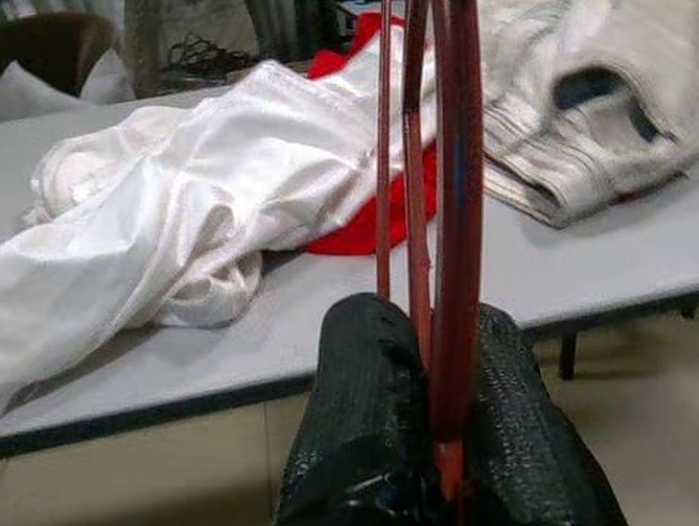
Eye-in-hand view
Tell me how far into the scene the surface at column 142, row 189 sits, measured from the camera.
0.363 metres
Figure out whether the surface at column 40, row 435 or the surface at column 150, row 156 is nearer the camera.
the surface at column 40, row 435
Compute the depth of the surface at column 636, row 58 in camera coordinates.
0.429 metres
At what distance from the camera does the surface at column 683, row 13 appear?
0.460 metres
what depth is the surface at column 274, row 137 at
0.422 metres
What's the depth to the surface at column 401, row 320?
0.080 metres
